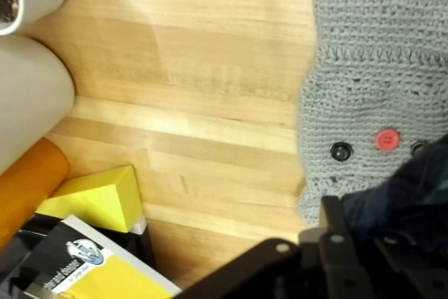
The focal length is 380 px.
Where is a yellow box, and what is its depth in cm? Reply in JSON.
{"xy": [95, 199], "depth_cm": 40.8}
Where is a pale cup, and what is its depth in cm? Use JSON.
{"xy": [23, 89], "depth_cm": 30.2}
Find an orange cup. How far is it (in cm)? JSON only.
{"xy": [28, 177], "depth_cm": 38.8}
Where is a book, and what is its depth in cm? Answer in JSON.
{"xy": [121, 285], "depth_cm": 44.8}
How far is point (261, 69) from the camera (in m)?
0.308
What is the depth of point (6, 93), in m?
0.288
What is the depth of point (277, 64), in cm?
30.2
